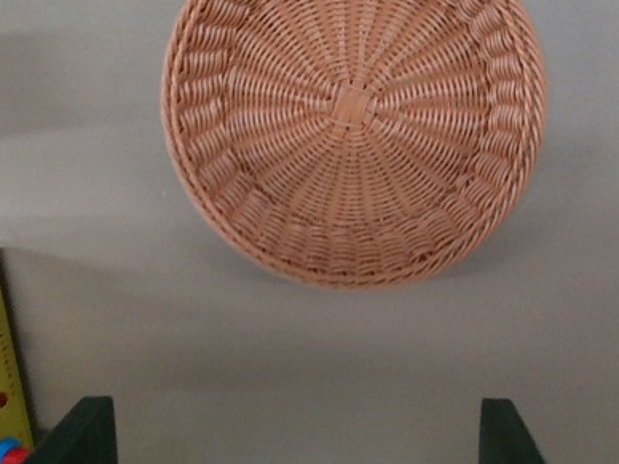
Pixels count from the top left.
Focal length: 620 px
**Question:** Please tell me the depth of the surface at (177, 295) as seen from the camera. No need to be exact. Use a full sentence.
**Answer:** Seen from the camera, the surface at (177, 295) lies at a depth of 601 mm.

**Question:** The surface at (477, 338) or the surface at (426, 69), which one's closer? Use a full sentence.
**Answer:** Weighing the surface at (426, 69) against the surface at (477, 338) for camera distance, the nearer is the surface at (426, 69).

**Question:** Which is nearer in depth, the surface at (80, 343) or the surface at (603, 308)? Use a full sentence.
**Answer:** Between the surface at (80, 343) and the surface at (603, 308), the one closer to the camera is the surface at (603, 308).

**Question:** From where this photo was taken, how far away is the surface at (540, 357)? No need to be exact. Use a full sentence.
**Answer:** The z-distance from the camera to the surface at (540, 357) is 567 mm.

